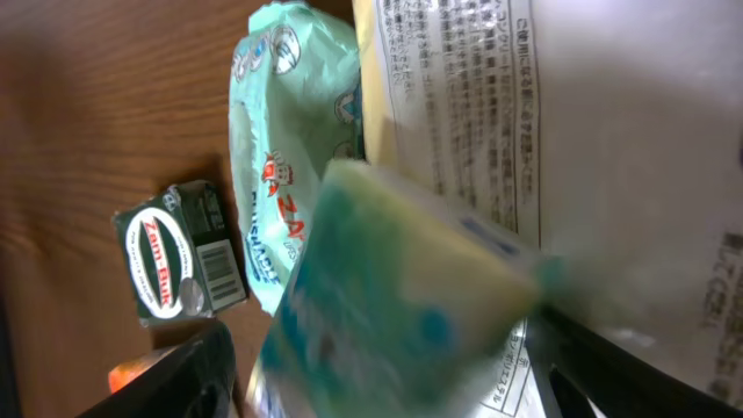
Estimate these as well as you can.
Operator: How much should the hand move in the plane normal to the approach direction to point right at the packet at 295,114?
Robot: Go 21 millimeters to the left and 50 millimeters up.
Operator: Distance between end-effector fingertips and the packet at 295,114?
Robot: I estimate 67 millimeters.
